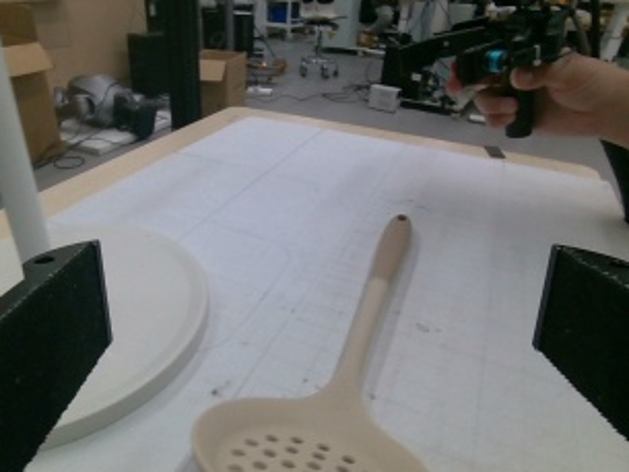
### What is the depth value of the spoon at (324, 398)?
Somewhere near 24.8 cm.

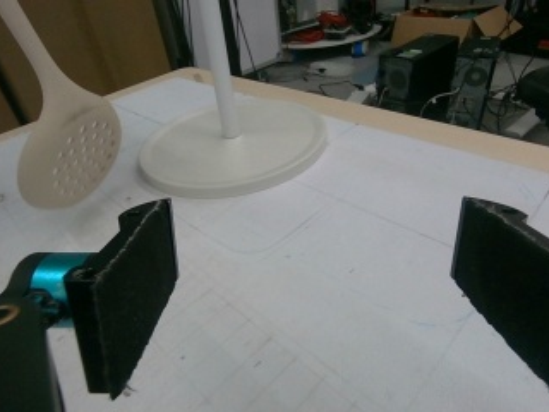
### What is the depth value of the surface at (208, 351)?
Somewhere near 21.5 cm.

